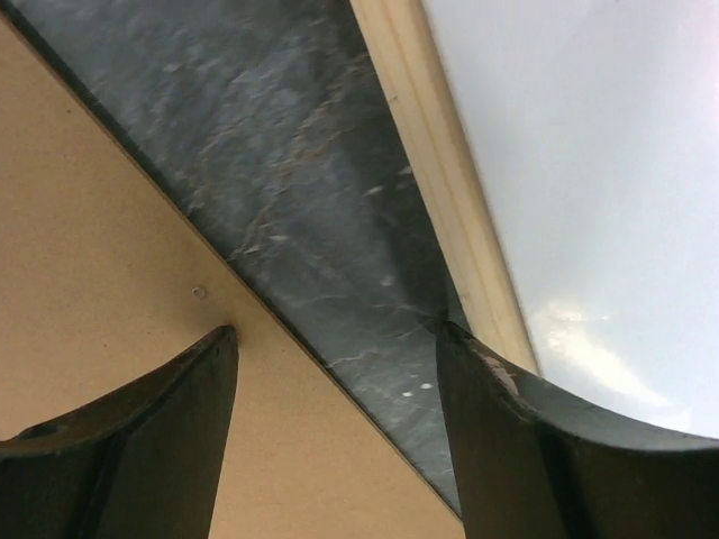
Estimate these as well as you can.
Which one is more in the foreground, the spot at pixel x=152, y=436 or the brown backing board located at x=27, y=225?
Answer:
the spot at pixel x=152, y=436
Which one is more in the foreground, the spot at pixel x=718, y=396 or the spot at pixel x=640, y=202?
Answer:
the spot at pixel x=640, y=202
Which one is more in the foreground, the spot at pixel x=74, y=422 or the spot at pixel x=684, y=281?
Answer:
the spot at pixel x=74, y=422
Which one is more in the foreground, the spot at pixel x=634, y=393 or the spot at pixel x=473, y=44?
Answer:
the spot at pixel x=473, y=44
